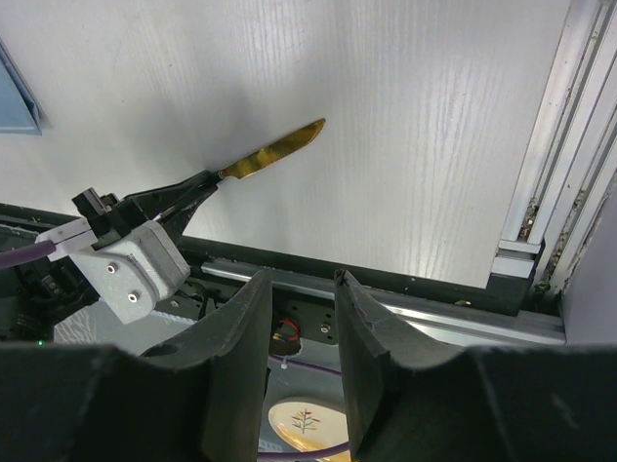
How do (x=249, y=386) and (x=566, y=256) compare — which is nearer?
(x=249, y=386)

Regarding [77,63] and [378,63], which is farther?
[77,63]

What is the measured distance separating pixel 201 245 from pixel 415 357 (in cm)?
40.4

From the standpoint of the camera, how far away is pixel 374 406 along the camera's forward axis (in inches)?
2.40

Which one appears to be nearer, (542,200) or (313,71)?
(313,71)

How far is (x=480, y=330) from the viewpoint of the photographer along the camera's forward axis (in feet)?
1.23

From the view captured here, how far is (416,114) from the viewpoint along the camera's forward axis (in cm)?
26.7

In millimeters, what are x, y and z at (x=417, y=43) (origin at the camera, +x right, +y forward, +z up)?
(69, 239, 119)

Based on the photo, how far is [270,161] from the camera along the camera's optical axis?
0.33 meters

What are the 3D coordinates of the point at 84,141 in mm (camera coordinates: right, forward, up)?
(-234, 394, 93)

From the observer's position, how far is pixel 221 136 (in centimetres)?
33.3

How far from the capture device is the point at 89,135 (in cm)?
38.7

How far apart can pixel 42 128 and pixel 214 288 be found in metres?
0.26

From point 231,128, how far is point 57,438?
31.6 centimetres

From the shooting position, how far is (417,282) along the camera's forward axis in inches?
15.05

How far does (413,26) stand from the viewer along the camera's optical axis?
23.5 cm

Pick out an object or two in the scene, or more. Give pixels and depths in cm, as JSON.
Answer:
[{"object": "cream plate", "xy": [308, 421], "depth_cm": 59.6}, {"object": "knife", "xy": [273, 152], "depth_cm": 32.0}]

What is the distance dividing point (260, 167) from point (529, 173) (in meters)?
0.21
